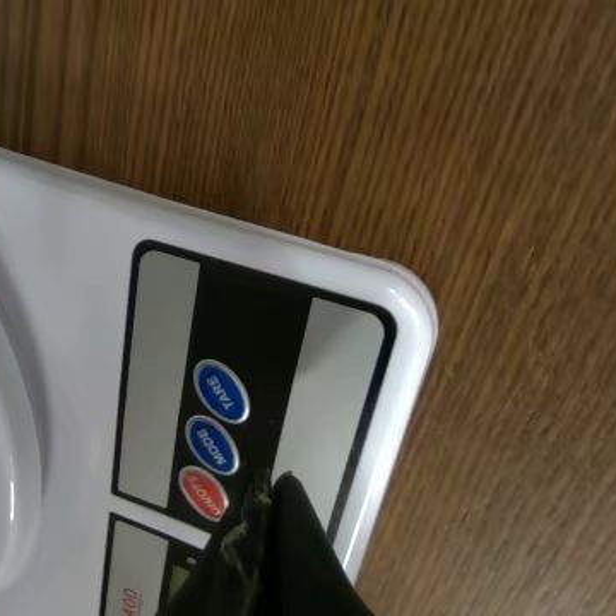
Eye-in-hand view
Compared with the fingertips, the white digital scale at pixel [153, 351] sits off to the side by 3 centimetres to the left.
The distance between the lens and the round blue button at pixel [221, 392] is 12 centimetres.
The approach depth from the fingertips to the white digital scale is about 4 centimetres.
In tool coordinates, the vertical delta from the gripper's pointing axis to the white digital scale is 1 centimetre up.
In the photo, the round blue button at pixel [221, 392] is found to the left of the gripper.
